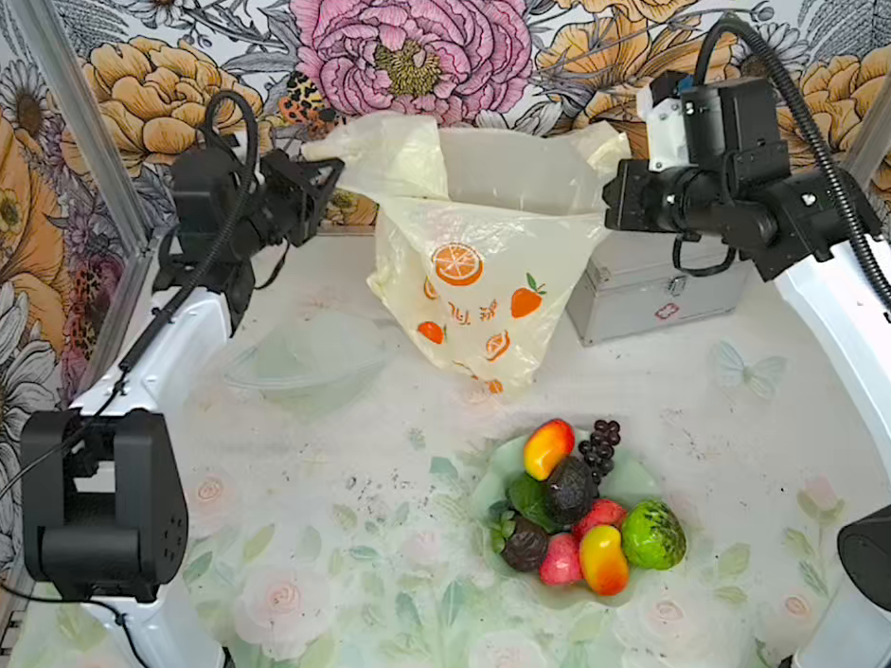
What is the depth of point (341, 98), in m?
1.089
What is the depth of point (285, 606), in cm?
84.4
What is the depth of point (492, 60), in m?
1.047
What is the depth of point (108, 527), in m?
0.489
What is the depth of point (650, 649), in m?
0.812
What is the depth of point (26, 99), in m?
0.973
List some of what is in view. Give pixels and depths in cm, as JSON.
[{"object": "pink red peach", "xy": [561, 565], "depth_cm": 81.4}, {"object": "dark avocado", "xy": [574, 485], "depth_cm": 83.0}, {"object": "green leaf fruit", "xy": [528, 496], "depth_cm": 86.4}, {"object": "dark brown mangosteen", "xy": [525, 548], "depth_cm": 80.8}, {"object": "dark purple grape bunch", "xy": [597, 451], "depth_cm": 90.3}]
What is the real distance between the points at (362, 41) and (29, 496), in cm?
75.0
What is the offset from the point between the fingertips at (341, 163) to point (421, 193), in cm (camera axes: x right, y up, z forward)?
9.7, -3.8, -1.2
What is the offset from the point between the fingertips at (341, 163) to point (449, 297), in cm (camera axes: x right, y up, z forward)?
12.9, -16.0, -3.3
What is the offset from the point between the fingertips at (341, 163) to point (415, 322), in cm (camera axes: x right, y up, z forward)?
8.6, -19.2, 4.3
